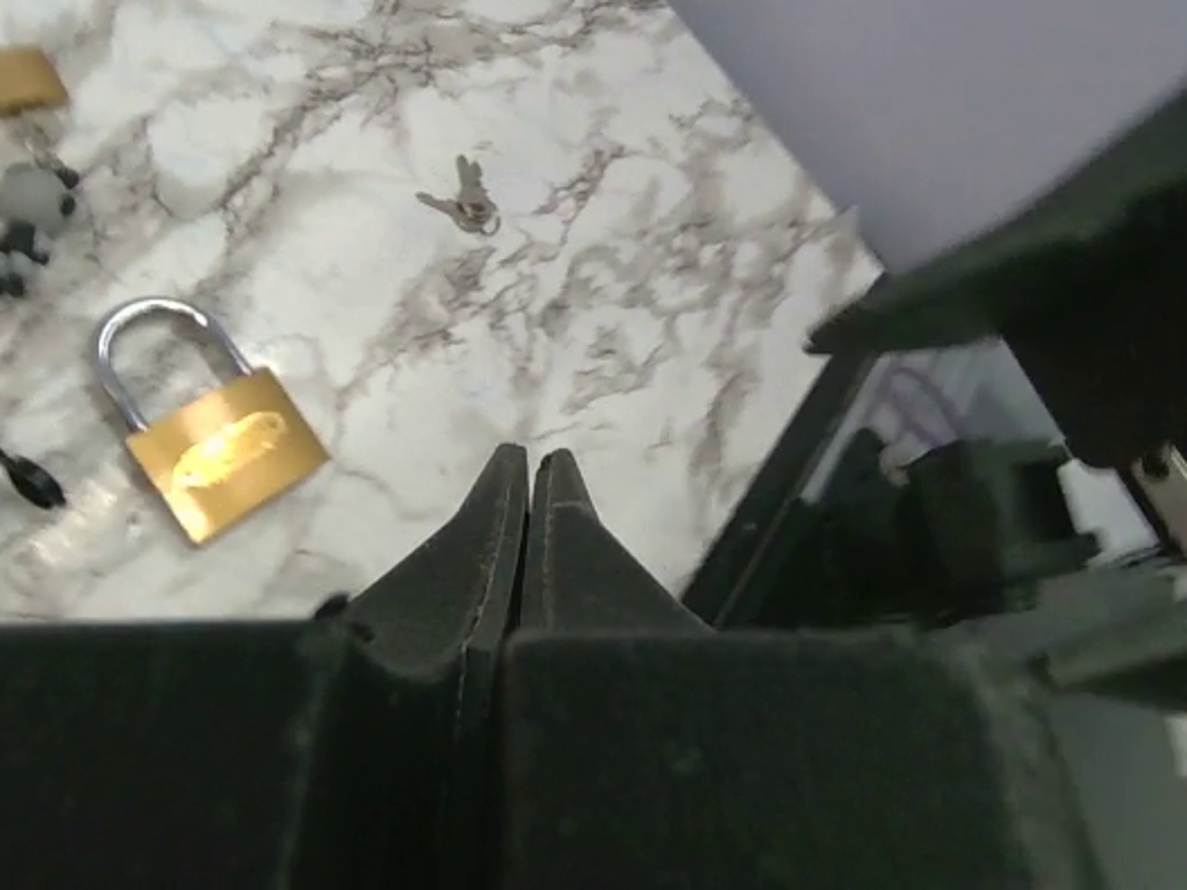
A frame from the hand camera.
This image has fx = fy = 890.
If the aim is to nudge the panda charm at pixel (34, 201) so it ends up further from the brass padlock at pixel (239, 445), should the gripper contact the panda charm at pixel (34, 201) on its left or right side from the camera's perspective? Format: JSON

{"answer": "right"}

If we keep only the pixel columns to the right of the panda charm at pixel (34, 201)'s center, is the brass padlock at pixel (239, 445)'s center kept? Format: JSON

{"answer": "yes"}

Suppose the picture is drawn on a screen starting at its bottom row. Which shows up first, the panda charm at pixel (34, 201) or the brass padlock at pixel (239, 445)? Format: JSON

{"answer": "the brass padlock"}

